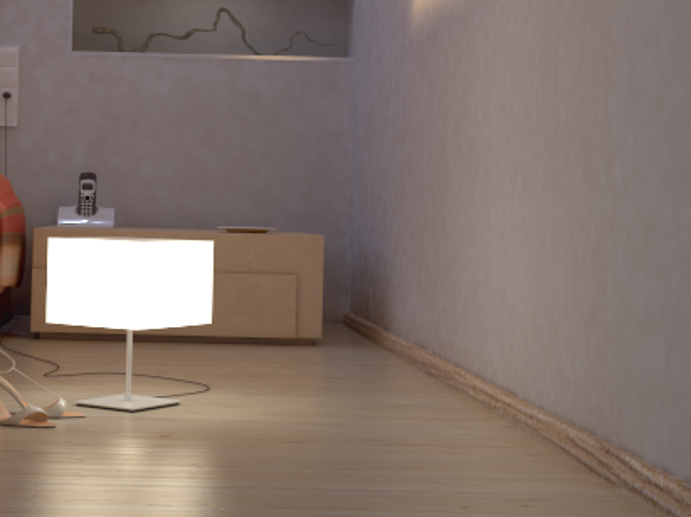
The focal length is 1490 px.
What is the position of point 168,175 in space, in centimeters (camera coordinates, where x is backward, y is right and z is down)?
(-529, -63, -30)

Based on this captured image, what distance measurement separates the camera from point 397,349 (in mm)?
4193

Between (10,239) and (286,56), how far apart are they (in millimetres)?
1534

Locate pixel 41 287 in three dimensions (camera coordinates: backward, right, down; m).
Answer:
(-4.31, -0.89, 0.09)

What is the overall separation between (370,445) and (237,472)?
38cm

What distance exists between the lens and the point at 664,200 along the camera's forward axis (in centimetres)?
216

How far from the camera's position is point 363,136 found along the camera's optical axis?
5.09 m

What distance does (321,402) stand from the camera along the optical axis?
313 centimetres

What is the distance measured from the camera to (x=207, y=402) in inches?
120

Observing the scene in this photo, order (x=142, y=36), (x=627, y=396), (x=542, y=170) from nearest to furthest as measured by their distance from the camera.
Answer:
(x=627, y=396) → (x=542, y=170) → (x=142, y=36)

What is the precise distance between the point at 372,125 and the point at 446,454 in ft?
8.24

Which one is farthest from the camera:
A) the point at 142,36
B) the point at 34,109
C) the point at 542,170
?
the point at 142,36

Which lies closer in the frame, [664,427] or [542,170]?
[664,427]

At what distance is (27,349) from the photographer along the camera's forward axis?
400cm

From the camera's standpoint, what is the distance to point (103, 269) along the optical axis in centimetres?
282

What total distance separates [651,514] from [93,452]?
86 centimetres

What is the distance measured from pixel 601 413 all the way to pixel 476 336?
35.5 inches

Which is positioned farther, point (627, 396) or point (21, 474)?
point (627, 396)

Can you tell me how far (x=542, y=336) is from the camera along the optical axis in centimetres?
279

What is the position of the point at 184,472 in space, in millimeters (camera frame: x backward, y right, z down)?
(-2228, -241, 320)

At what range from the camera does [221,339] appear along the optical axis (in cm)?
443

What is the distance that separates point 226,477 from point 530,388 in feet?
2.78

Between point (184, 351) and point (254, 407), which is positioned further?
point (184, 351)
